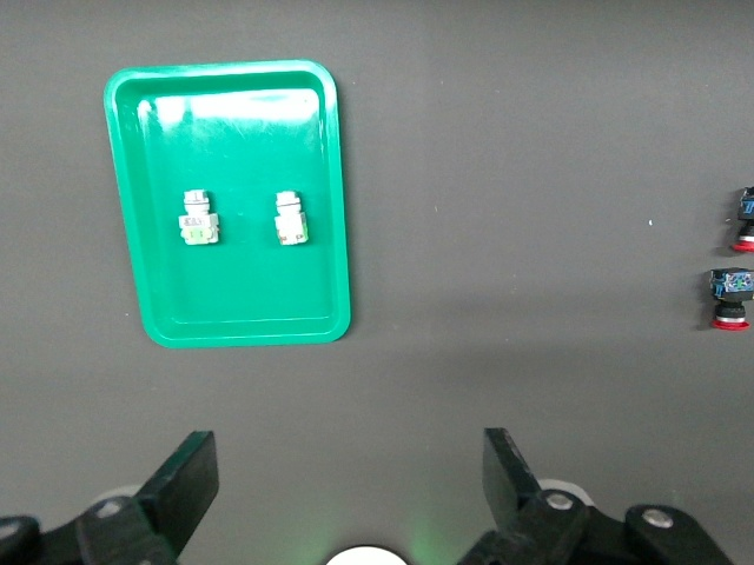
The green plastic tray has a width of 10.4 inches.
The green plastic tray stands 1.2 inches high.
